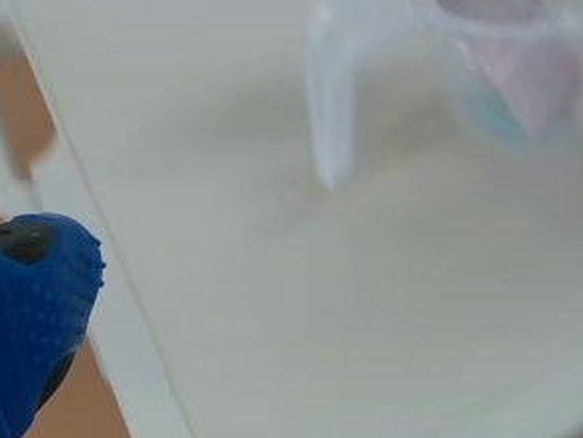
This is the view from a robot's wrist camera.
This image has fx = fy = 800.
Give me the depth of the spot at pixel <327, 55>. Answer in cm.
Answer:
Approx. 28.7cm.
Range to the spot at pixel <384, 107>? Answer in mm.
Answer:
Approx. 349mm.
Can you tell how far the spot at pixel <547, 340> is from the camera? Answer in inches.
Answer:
Approx. 11.1in.
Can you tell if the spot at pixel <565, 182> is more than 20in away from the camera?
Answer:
No.
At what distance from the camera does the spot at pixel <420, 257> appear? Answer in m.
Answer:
Approx. 0.309m.
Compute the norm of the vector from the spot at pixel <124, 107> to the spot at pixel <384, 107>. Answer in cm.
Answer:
Approx. 12.2cm.
